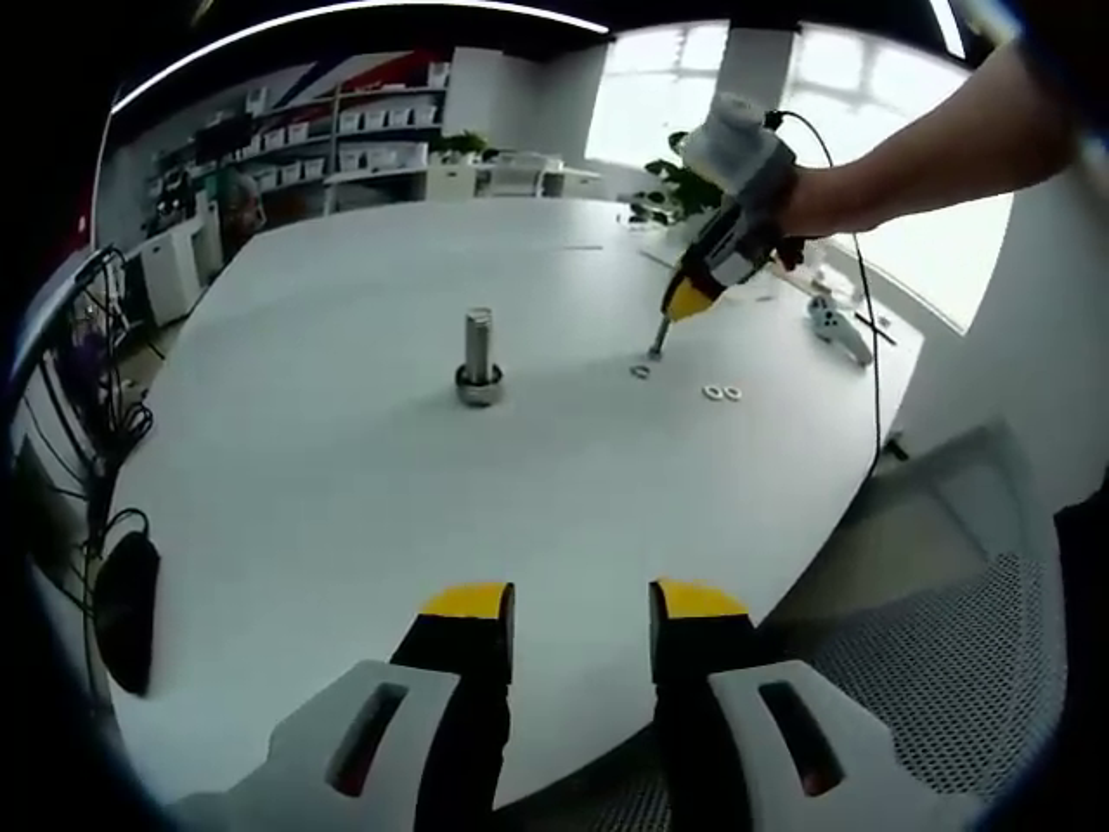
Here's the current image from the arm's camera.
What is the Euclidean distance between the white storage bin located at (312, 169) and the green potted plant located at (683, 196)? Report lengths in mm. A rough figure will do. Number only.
5278
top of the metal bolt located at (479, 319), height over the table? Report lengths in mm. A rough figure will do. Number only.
68
